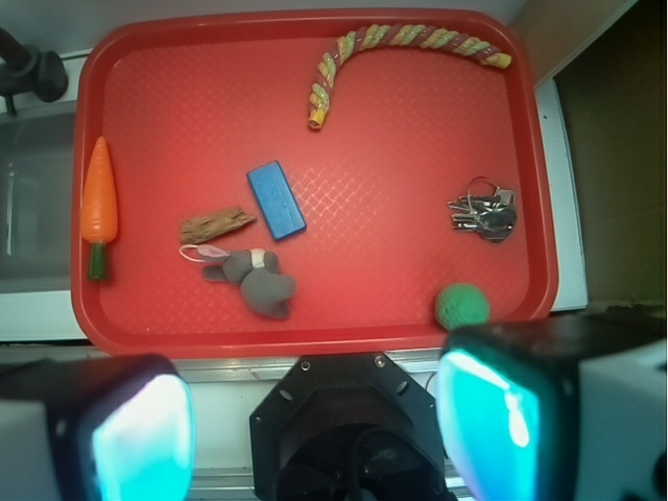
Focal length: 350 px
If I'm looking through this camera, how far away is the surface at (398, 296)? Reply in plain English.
It's 308 millimeters away.
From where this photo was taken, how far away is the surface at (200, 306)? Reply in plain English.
About 306 millimeters.
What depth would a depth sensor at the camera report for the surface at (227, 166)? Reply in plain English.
The depth is 317 millimeters.
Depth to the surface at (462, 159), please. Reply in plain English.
Approximately 318 millimeters.
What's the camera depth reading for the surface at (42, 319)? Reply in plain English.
Its depth is about 321 millimeters.
